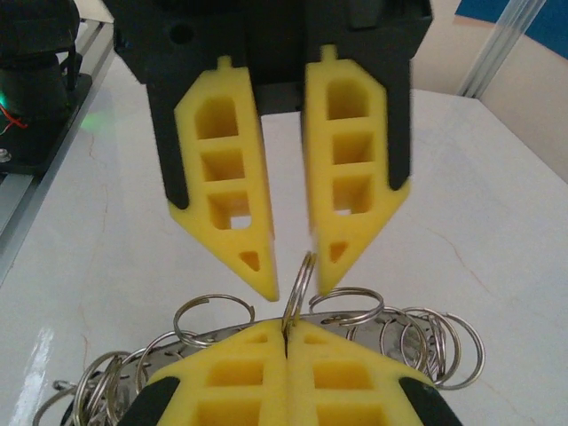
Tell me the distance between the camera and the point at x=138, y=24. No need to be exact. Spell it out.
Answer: nine centimetres
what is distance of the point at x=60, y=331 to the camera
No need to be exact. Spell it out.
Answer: twenty-three centimetres
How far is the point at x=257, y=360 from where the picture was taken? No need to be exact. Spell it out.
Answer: seven centimetres
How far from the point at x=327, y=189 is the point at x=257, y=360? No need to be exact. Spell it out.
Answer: five centimetres
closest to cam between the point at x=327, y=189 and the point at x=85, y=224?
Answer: the point at x=327, y=189
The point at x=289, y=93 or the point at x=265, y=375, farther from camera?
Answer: the point at x=289, y=93
